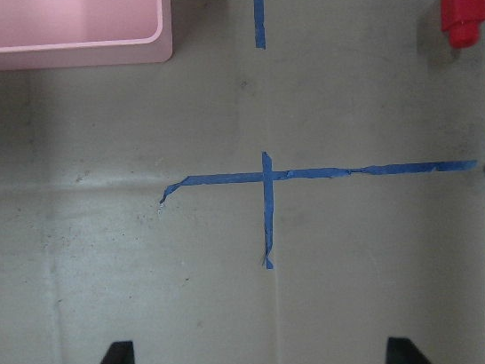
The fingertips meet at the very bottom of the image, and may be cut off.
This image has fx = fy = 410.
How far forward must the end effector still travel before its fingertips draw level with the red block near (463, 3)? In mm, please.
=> 260mm
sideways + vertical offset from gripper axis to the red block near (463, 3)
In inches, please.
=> right by 8.4in and up by 8.6in
